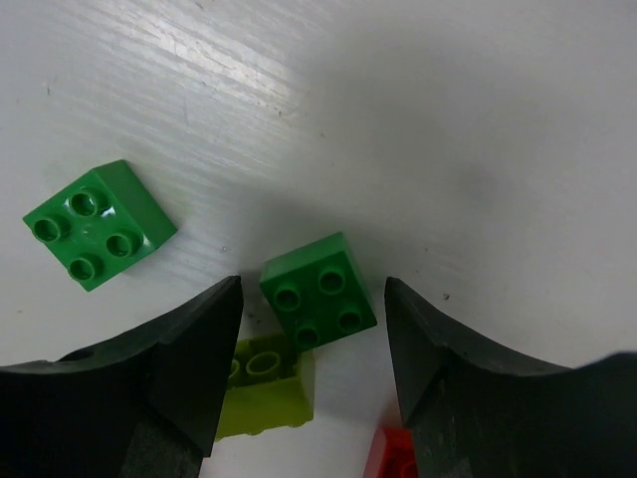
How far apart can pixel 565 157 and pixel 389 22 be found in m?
0.08

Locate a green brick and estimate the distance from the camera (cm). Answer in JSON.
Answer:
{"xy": [318, 291], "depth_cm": 13.0}

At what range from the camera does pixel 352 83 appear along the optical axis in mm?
126

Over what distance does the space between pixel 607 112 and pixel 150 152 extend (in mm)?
155

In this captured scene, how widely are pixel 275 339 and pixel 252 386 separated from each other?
0.94 inches

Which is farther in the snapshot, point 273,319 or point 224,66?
point 273,319

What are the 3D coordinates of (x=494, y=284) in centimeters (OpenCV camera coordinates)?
(6.5, 1.9, 15.1)

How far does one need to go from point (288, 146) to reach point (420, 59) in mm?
51

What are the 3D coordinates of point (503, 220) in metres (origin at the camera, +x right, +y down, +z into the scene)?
(0.064, -0.006, 0.142)

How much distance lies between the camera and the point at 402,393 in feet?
0.37

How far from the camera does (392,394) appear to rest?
168 mm

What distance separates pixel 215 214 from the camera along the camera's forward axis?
14.0 centimetres

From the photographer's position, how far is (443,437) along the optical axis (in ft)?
0.24

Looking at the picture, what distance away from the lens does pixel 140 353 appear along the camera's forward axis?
7.6 cm

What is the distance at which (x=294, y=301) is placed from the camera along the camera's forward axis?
0.431 ft

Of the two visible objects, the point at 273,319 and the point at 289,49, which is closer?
the point at 289,49

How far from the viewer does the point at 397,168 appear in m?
0.14
